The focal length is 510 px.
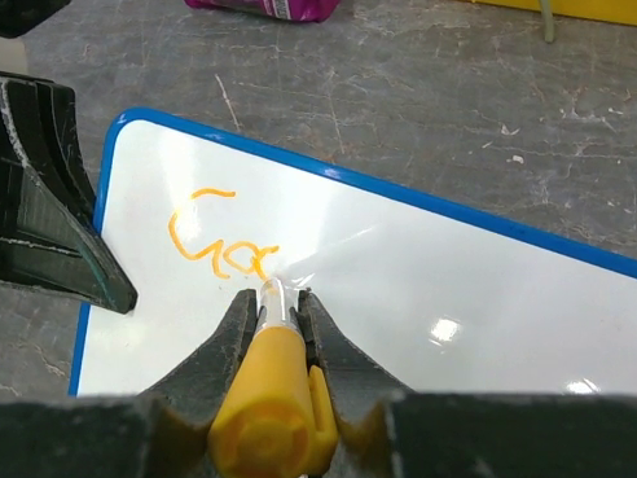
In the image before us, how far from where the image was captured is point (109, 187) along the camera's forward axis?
9.53 inches

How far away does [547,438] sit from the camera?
0.112ft

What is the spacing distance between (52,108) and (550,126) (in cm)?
32.4

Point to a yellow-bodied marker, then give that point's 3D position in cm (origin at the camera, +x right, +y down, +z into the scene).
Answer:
(273,411), at (-0.6, 2.3, 6.7)

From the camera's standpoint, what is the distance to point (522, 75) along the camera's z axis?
390 millimetres

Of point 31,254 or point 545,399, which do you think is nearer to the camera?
point 545,399

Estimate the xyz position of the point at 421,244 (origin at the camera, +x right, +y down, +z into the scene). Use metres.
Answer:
(0.042, 0.002, 0.213)

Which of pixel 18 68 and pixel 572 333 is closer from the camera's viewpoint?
pixel 572 333

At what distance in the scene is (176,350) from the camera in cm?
24.7

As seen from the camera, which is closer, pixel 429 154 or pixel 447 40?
pixel 429 154

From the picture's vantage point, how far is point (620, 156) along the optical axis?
0.35 m

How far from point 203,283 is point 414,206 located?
0.334ft

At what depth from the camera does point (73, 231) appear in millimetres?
241

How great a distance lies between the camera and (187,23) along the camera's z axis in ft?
1.54

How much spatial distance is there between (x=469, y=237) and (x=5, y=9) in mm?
227

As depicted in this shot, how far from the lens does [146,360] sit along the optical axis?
9.94 inches

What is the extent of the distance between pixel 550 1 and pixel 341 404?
41.7 centimetres

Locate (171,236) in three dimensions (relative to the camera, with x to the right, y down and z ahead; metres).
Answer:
(-0.070, -0.001, 0.236)
